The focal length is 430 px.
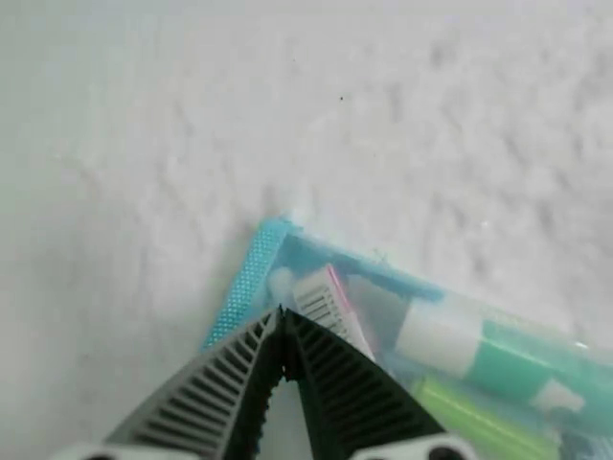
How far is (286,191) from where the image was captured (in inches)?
6.68

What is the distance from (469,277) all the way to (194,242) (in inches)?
4.02

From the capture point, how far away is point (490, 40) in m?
0.174

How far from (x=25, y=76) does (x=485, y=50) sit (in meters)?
0.198

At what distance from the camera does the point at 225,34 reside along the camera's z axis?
0.621 ft

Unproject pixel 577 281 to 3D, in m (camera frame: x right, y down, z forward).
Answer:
(0.096, 0.019, 0.151)

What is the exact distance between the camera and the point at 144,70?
189 mm

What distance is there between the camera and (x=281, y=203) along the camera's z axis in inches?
6.70

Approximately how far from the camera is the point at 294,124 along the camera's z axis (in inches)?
6.93

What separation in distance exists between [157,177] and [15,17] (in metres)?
0.113

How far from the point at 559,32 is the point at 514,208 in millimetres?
76

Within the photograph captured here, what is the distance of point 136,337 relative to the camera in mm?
163

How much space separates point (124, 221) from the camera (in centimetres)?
17.5

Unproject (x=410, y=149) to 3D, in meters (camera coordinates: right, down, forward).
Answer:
(0.043, -0.029, 0.168)

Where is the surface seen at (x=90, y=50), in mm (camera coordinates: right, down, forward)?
(-92, -78, 195)

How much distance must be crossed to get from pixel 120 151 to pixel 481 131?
14.5cm

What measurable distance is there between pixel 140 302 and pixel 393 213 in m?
0.101

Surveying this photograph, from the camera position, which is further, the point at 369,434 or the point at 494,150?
the point at 494,150

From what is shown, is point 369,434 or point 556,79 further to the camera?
point 556,79

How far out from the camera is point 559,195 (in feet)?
0.514
